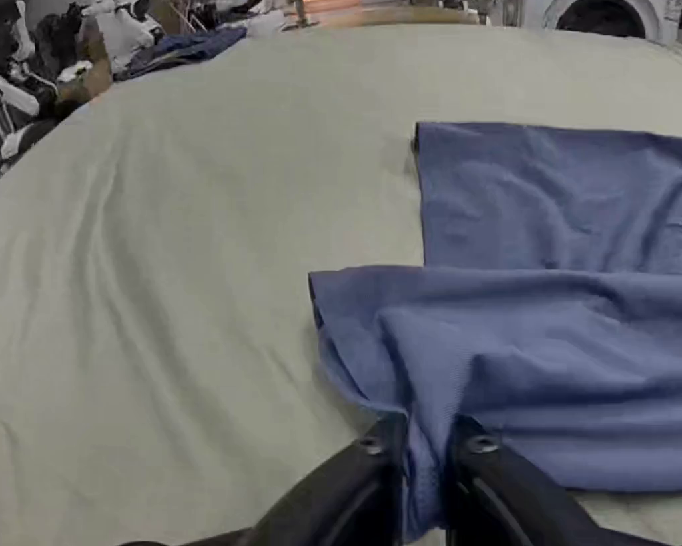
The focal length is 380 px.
what depth is the spot at pixel column 673, row 457 at
(in centimetres) Answer: About 11.2 centimeters.
Which one is more in the foreground, the spot at pixel column 223, row 94 or the spot at pixel column 293, row 395? Answer: The spot at pixel column 293, row 395.
If I'm looking through this camera, how far away is the spot at pixel column 675, row 352? (in centimetres) Answer: About 14.3 centimeters.
Find the depth of the spot at pixel column 118, row 436. (in centimetres) Answer: About 18.2 centimeters.
